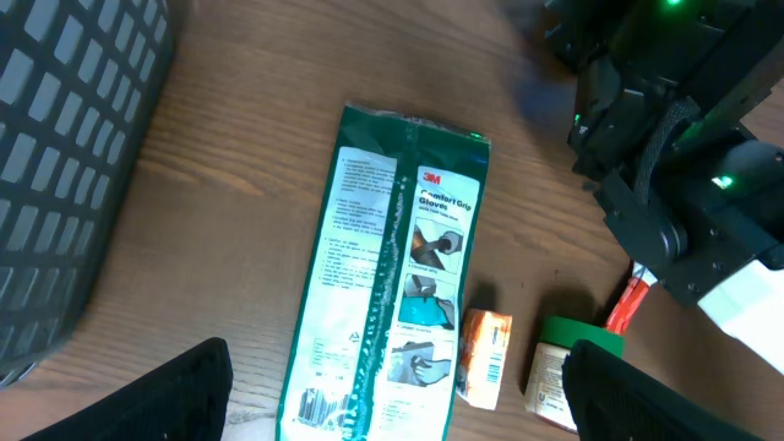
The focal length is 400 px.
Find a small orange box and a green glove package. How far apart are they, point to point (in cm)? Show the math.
Small orange box: pixel (485, 325), depth ≈ 32.3 cm
Green glove package: pixel (369, 385), depth ≈ 31.1 cm
Difference across the image ≈ 10.3 cm
Depth difference = 32.3 - 31.1 = 1.2 cm
Distance = √(difference across the image² + depth difference²) = √(10.3² + 1.2²) = 10.4 cm
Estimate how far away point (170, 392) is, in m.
0.07
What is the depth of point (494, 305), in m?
0.38
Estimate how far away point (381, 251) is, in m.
0.32
